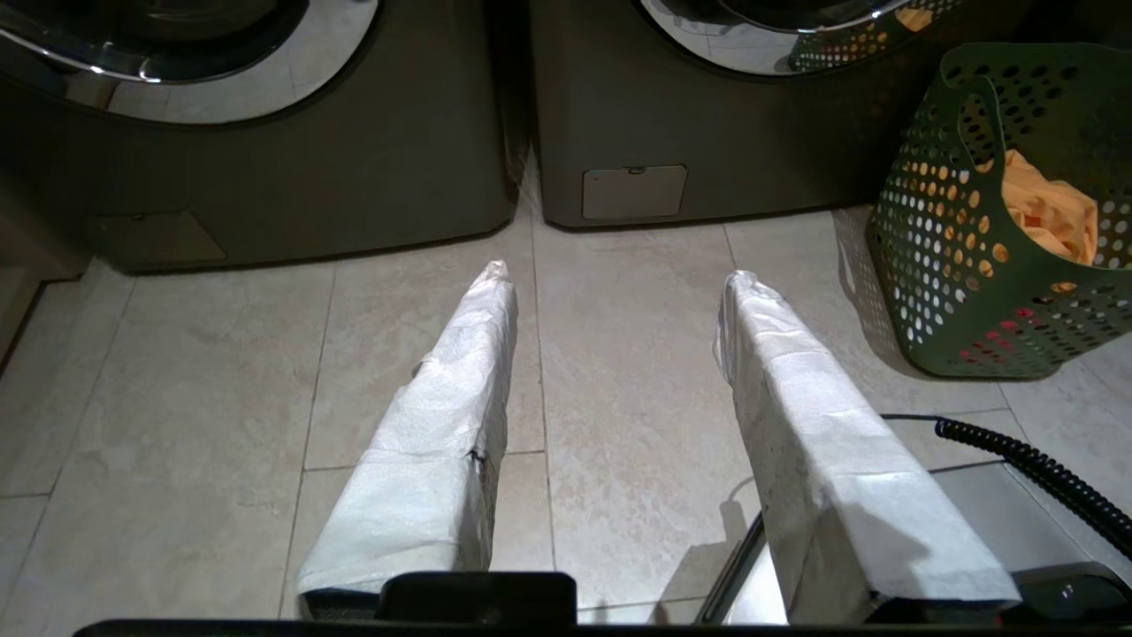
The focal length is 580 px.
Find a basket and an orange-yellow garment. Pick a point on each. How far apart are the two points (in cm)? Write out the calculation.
Basket: pixel (1000, 310), depth ~ 65.8 cm
Orange-yellow garment: pixel (1051, 209), depth ~ 75.6 cm
Offset in the image plane ~ 19.7 cm
Depth offset = 75.6 - 65.8 = 9.8 cm
Total distance = sqrt(offset in the image plane**2 + depth offset**2) = sqrt(19.7**2 + 9.8**2) = 22.0 cm
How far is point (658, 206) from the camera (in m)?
0.94
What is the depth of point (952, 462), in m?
0.77
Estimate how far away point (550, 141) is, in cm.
83.0
